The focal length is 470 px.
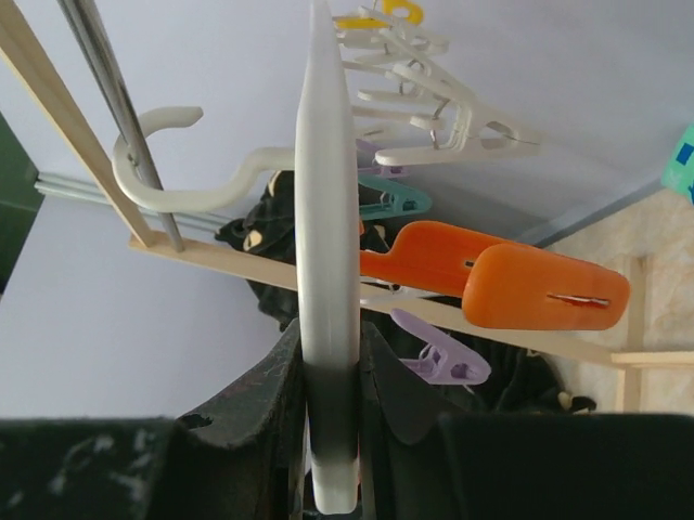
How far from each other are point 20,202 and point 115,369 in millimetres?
1067

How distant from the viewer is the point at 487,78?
544 millimetres

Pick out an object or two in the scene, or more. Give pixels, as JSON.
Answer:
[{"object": "white drying hanger", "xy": [326, 217]}]

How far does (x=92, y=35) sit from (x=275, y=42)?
41.4 centimetres

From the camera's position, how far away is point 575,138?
611 millimetres

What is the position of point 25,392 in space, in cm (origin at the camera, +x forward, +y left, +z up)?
(82.2, 56.9, -23.5)

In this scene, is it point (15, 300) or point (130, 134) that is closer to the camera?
point (130, 134)

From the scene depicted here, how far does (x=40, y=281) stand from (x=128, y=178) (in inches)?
32.05

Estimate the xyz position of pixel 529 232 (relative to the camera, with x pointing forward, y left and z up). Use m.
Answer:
(0.870, -0.340, 0.051)

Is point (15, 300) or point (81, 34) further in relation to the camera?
point (15, 300)

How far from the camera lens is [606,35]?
459mm

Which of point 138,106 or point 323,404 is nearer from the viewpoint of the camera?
point 323,404

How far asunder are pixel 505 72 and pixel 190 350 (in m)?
0.725

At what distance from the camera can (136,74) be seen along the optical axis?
2.008ft

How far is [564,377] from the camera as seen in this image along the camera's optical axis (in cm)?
69.2

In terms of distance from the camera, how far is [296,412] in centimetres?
7.8

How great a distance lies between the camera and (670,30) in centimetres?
44.0

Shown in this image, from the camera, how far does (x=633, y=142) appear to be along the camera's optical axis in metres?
0.592
